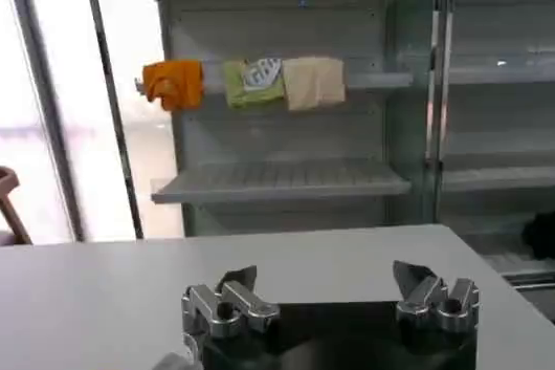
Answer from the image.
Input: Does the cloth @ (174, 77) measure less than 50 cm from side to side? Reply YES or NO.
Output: YES
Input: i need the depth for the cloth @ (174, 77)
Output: 42.5 in
